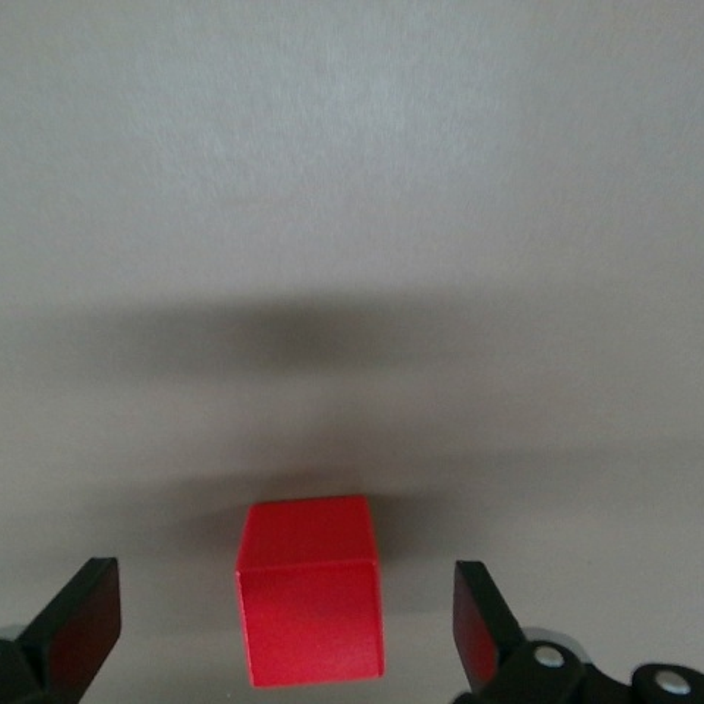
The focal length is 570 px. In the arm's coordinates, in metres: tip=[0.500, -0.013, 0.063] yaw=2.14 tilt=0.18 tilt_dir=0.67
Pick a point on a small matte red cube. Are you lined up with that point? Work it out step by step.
Small matte red cube: at (307, 607)
Spot straight below the gripper: (295, 469)
Offset right in the picture ≈ 0.004 m
Offset up in the picture ≈ -0.029 m
Picture right, in the arm's axes = (cos(yaw), sin(yaw)) = (cos(2.14), sin(2.14)) = (-0.539, 0.842)
Picture up, in the arm's axes = (-sin(yaw), cos(yaw)) = (-0.842, -0.539)
Move = offset right × picture right + offset up × picture up = 0.004 × (-0.539, 0.842) + (-0.029) × (-0.842, -0.539) = (0.022, 0.019) m
Goal = tip + move = (0.500, -0.013) + (0.022, 0.019) = (0.522, 0.006) m
Length of the move = √(0.022² + 0.019²) = 0.029 m
Lined up (within 0.02 m)? 0.029 ≥ 0.02, so no
